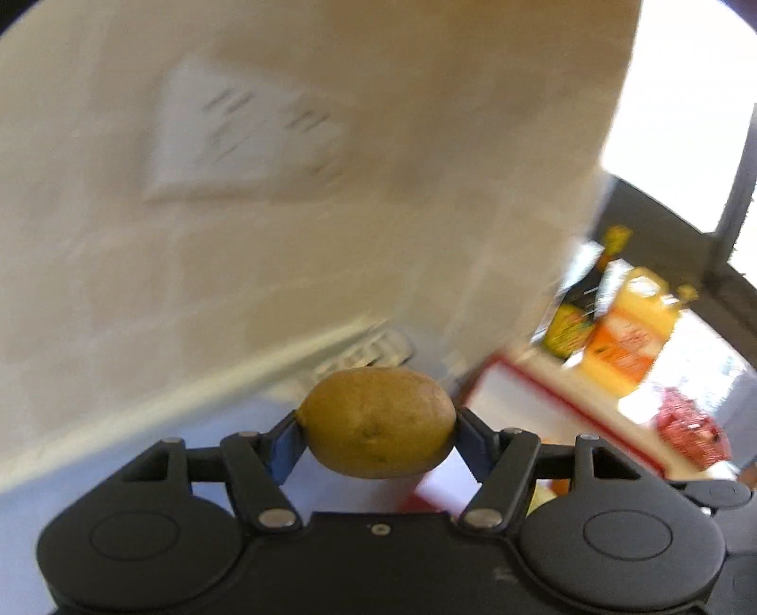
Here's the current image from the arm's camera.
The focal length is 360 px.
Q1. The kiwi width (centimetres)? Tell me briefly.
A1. Probably around 5.8 cm.

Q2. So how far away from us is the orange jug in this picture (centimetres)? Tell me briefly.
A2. Depth: 50.2 cm.

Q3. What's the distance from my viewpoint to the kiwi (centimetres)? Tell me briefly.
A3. The kiwi sits about 12.0 cm away.

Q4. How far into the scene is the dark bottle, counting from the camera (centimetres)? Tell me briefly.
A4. That's 54.3 cm.

